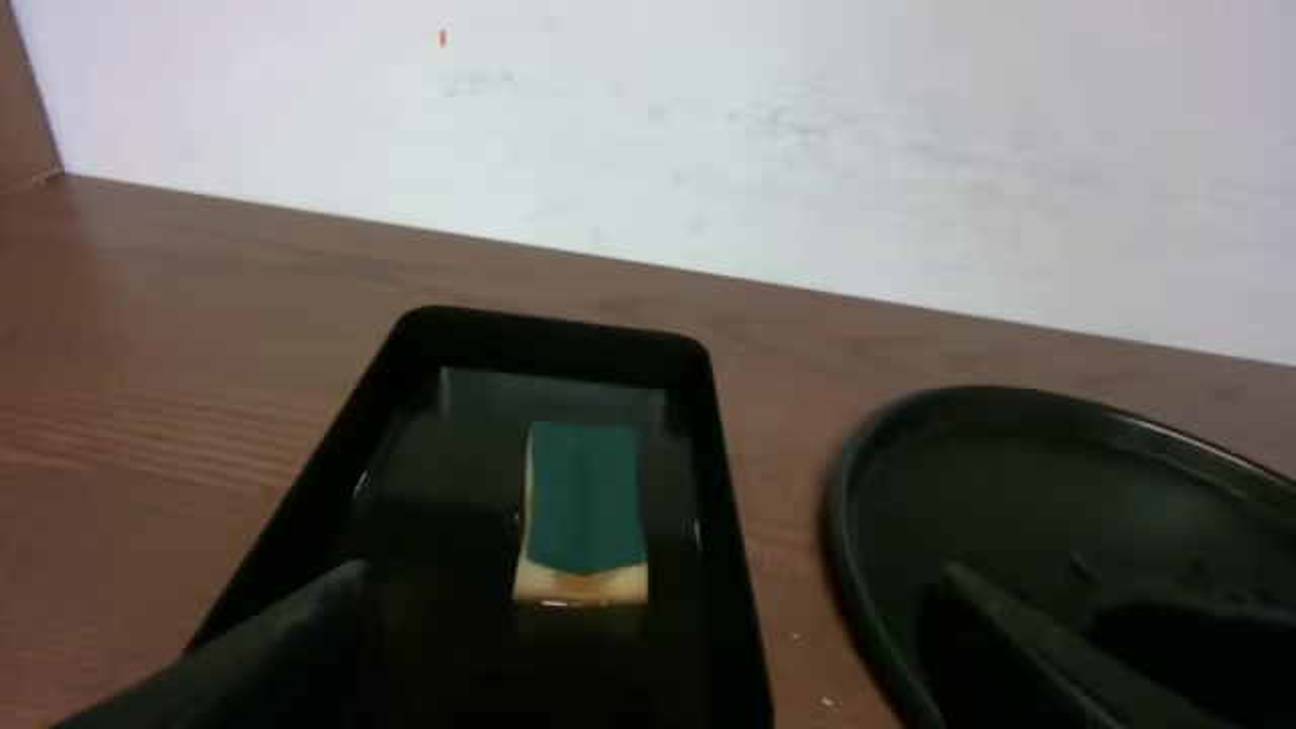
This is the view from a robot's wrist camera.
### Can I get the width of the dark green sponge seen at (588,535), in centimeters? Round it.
5 centimeters

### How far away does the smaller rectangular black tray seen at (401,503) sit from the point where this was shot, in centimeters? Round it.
31 centimeters

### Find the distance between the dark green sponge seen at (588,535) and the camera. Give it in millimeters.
284 millimeters

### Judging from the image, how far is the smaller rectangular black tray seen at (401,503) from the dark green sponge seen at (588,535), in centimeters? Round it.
10 centimeters

